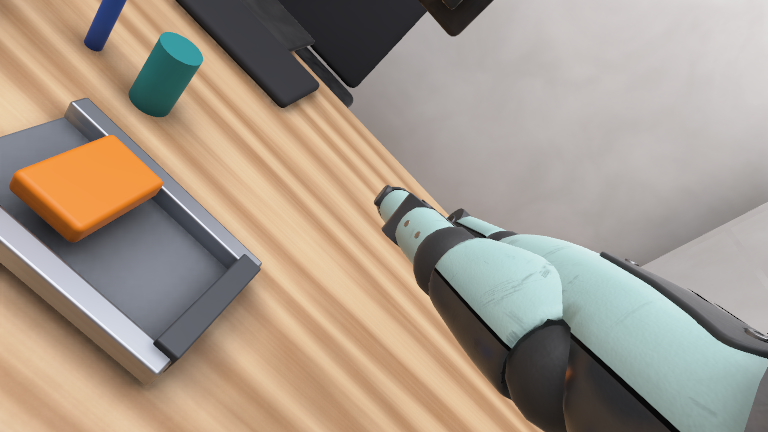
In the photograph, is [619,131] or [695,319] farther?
[619,131]

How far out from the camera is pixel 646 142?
6.256 feet

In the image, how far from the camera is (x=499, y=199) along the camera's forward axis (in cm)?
220.2

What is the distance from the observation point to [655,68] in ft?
5.834

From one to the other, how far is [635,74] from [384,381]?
178.5 centimetres

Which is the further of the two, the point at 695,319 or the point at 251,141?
the point at 251,141

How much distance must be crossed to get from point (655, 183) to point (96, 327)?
215.1cm

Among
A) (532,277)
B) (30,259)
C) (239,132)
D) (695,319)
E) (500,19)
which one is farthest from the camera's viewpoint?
(500,19)

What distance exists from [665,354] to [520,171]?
84.55 inches

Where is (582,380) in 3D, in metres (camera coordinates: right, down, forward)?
(0.028, 0.023, 0.065)

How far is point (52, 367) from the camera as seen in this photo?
0.310 m

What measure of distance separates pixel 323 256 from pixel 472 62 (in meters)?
1.622

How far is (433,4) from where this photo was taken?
2.223 feet

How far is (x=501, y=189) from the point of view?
2.177 meters

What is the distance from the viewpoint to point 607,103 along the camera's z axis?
1881mm

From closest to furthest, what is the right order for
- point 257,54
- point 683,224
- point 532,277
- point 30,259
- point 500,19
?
point 532,277 → point 30,259 → point 257,54 → point 500,19 → point 683,224

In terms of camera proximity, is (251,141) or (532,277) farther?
(251,141)

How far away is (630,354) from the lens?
6.1cm

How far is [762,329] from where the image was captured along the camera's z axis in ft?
4.335

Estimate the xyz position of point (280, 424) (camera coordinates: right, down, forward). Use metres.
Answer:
(-0.090, 0.181, 0.400)

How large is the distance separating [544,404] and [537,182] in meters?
2.160

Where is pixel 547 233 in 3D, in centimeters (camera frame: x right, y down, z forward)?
(78.5, 8.4, 221.3)

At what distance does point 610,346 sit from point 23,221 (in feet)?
1.336
